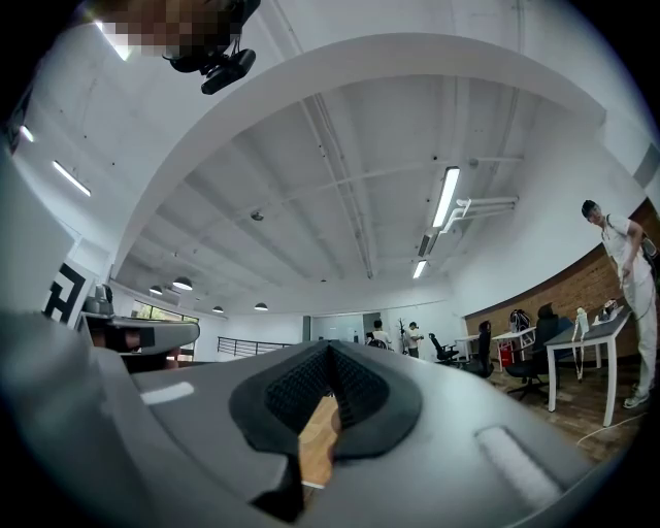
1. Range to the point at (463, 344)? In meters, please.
3.388
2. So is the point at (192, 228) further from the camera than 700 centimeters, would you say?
No.
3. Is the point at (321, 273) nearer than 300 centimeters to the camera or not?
No.
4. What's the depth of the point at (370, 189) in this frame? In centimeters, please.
240.8
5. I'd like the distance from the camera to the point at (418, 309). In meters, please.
4.756
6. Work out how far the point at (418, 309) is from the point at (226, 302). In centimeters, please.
880.0
